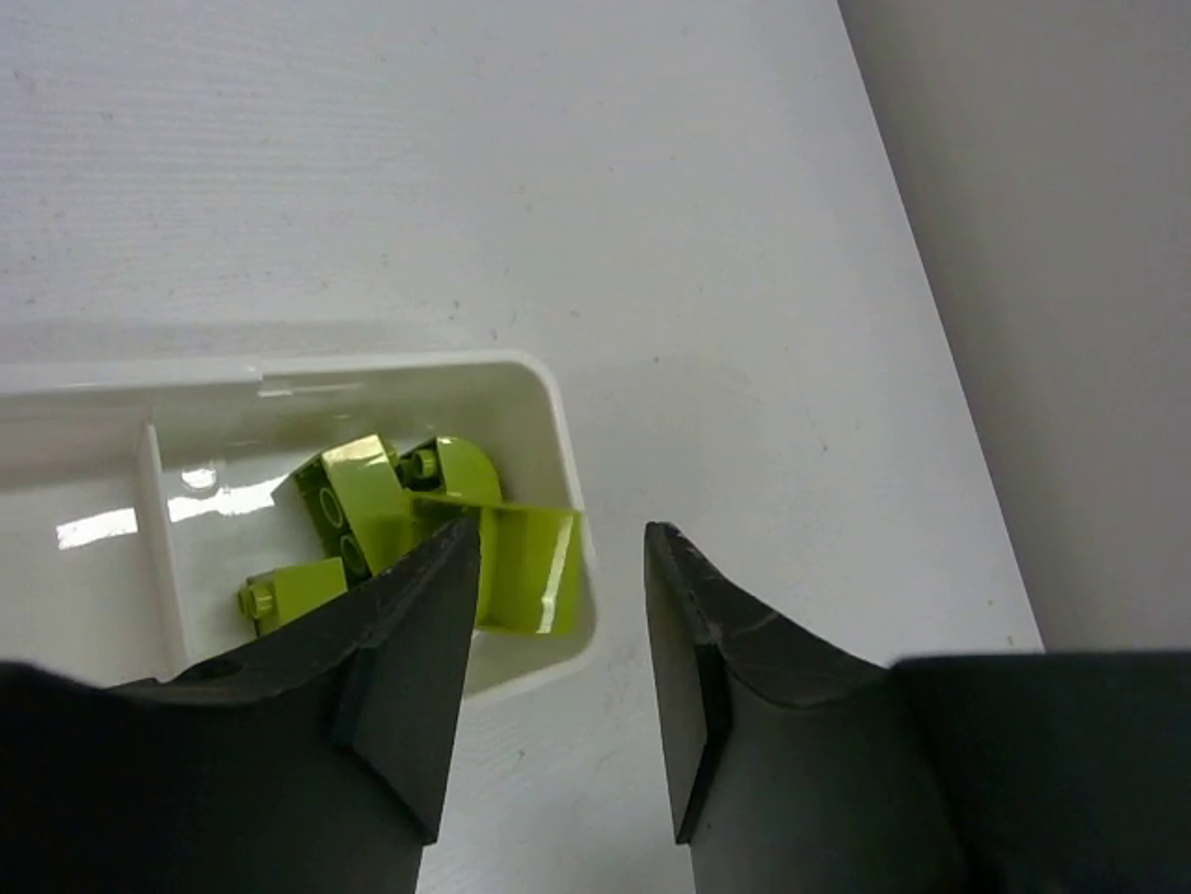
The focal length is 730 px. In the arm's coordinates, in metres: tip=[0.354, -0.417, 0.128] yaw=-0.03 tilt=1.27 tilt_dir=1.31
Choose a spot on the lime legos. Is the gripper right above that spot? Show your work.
Lime legos: pixel (373, 488)
Going straight down, the gripper lands at: (376, 595)
Offset right in the picture ≈ -0.015 m
Offset up in the picture ≈ 0.027 m
Picture right, in the arm's axes = (cos(yaw), sin(yaw)) = (cos(-0.03), sin(-0.03)) = (1.000, -0.030)
Picture up, in the arm's axes = (-sin(yaw), cos(yaw)) = (0.030, 1.000)
Move = offset right × picture right + offset up × picture up = -0.015 × (1.000, -0.030) + 0.027 × (0.030, 1.000) = (-0.014, 0.027) m
Goal = tip + move = (0.354, -0.417) + (-0.014, 0.027) = (0.340, -0.390) m
Distance to move = √((-0.014)² + 0.027²) = 0.030 m
Lined up (within 0.02 m)? 0.030 ≥ 0.02, so no
